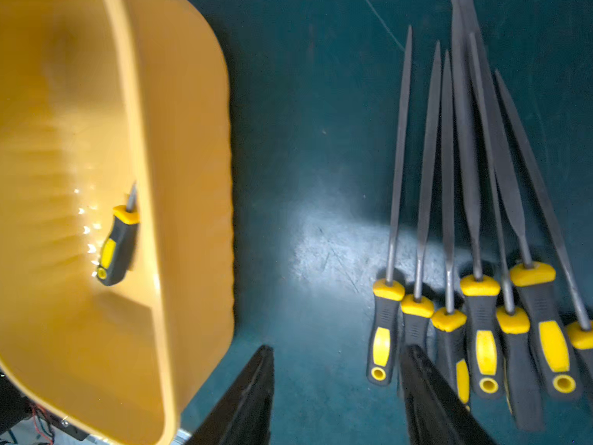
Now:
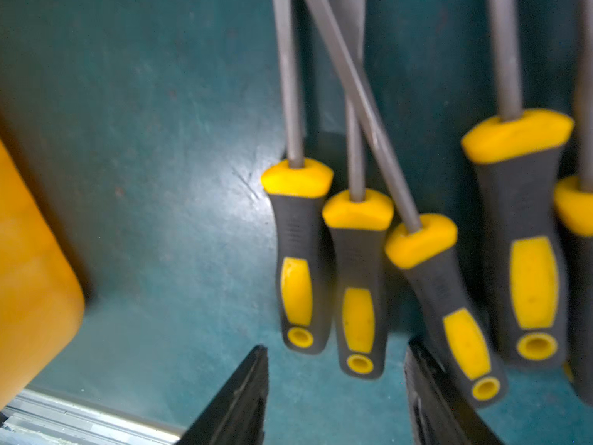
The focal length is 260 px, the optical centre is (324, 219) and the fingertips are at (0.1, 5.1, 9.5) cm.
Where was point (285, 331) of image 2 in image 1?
[369, 369]
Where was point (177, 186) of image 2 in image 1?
[314, 280]
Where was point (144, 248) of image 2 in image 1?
[282, 309]
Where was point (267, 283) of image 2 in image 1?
[351, 338]
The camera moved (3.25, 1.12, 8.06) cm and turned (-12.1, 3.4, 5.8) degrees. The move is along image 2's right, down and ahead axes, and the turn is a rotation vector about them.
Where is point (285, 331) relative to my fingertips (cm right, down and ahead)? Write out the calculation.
Same point in image 1: (369, 369)
Lens distortion: small
Corrected for the turn = (369, 369) rotated by (12.1, -3.4, -5.8) degrees = (361, 298)
Disparity in x = 361 - 285 = 76 px
Pixels from centre = 361 - 324 = 37 px
Depth = (focal length · move right - pixels from centre · move ahead) / disparity = (260 · 3.25 - 37 · 8.06) / 76 = (845 - 298.22) / 76 = 546.78 / 76 = 7.2 cm
Right of the camera ≈ -1.1 cm
Down from the camera ≈ 2.9 cm
From the fingertips = (right, down, depth) - fingertips = (-1.1, 2.9, 7.2) - (0.1, 5.1, 9.5) = (-1.2, -2.2, -2.3) cm
Between the fingers? no
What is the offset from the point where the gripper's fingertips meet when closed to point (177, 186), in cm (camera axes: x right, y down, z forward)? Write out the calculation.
Same point in image 1: (314, 280)
Lens distortion: small
Corrected for the turn = (314, 280) rotated by (12.1, -3.4, -5.8) degrees = (302, 226)
Disparity in x = 302 - 177 = 125 px
Pixels from centre = 302 - 324 = -22 px
Depth = (focal length · move right - pixels from centre · move ahead) / disparity = (260 · 3.25 - (-22) · 8.06) / 125 = (845 - (-177.32)) / 125 = 1022.32 / 125 = 8.2 cm
Right of the camera = (x - centre x) · depth / focal length = (177 - 324) · 8.2 / 260 = -4.6 cm
Down from the camera = (y - centre y) · depth / focal length = (186 - 219) · 8.2 / 260 = -1.0 cm
From the fingertips = (right, down, depth) - fingertips = (-4.6, -1.0, 8.2) - (0.1, 5.1, 9.5) = (-4.7, -6.1, -1.3) cm
Between the fingers? no
